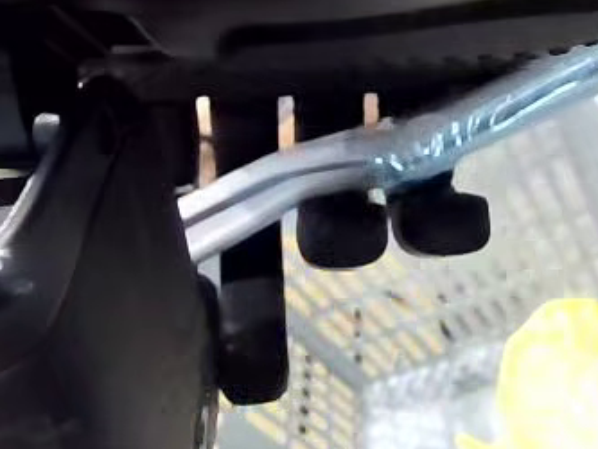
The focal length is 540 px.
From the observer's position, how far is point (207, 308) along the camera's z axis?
0.346ft

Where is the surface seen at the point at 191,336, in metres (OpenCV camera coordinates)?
(-0.017, 0.018, 0.086)

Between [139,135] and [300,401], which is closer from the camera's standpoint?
[139,135]

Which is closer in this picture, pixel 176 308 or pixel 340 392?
pixel 176 308

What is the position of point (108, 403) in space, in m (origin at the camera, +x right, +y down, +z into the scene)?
(-0.021, 0.020, 0.061)

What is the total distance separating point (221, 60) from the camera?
0.205 ft

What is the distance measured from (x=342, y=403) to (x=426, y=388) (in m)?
0.053

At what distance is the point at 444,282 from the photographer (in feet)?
1.163

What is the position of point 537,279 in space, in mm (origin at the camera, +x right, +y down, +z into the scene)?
(139, 31, 348)

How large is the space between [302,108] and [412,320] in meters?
0.274

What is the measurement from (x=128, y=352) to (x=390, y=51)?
4.8 centimetres

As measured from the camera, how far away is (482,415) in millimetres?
341

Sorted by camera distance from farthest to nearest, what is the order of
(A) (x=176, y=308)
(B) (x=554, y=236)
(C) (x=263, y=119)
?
1. (B) (x=554, y=236)
2. (C) (x=263, y=119)
3. (A) (x=176, y=308)

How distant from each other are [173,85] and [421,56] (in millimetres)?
36

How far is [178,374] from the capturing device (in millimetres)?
80

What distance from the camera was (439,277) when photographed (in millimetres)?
353

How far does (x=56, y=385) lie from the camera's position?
5.3cm

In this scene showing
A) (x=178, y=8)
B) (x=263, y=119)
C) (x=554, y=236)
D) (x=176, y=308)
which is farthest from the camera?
(x=554, y=236)

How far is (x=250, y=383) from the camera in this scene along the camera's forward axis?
0.116 metres

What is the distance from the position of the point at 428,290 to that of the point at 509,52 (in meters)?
0.299

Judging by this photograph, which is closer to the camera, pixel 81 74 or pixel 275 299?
pixel 81 74

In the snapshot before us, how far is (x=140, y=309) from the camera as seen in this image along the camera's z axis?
0.220 feet
